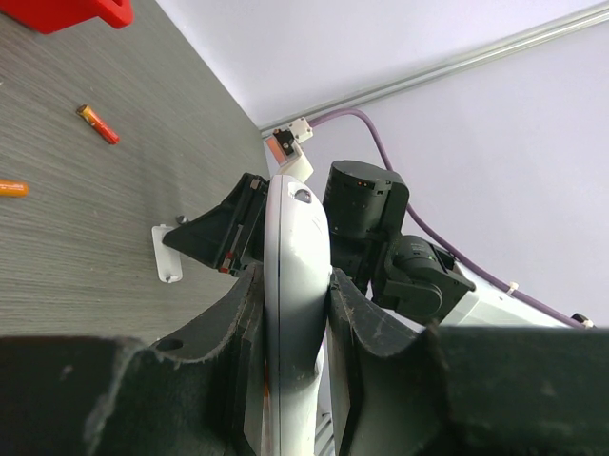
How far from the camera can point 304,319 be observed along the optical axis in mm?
117

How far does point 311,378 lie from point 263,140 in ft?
2.979

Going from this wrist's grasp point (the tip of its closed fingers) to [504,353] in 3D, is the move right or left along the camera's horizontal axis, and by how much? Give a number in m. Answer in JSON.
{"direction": "right", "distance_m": 0.021}

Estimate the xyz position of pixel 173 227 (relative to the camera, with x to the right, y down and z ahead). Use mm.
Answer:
(-153, -3, 434)

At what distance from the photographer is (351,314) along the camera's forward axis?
3.72 inches

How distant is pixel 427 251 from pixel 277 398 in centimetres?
26.7

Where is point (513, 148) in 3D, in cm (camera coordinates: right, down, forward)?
(47.3, -18.5, 84.1)

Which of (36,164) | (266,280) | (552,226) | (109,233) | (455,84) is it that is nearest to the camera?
(266,280)

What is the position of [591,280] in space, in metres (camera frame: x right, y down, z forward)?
(0.580, 0.103, 0.748)

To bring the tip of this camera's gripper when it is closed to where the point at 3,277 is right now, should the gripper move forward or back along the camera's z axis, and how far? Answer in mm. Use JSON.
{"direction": "forward", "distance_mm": 78}

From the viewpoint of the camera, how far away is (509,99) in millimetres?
867

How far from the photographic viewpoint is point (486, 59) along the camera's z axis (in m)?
0.891

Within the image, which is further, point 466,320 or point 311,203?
point 466,320

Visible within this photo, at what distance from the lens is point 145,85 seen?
0.462 meters

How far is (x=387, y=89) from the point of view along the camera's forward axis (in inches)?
36.51

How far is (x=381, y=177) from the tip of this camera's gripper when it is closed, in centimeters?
18.7

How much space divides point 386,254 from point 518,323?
0.150 meters

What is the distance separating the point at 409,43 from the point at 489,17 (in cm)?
17.6

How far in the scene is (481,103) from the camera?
2.895 ft

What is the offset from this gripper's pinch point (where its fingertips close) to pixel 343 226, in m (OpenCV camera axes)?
(0.036, -0.021, 0.170)

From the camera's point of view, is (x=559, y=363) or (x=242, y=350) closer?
(x=559, y=363)

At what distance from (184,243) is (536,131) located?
0.826m

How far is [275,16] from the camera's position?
26.43 inches

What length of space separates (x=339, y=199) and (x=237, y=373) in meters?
0.243

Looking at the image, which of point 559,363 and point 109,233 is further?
point 109,233

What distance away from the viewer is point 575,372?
0.104 feet

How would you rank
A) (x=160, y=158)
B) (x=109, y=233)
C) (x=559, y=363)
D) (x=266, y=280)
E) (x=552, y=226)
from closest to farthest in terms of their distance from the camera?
(x=559, y=363) < (x=266, y=280) < (x=109, y=233) < (x=160, y=158) < (x=552, y=226)
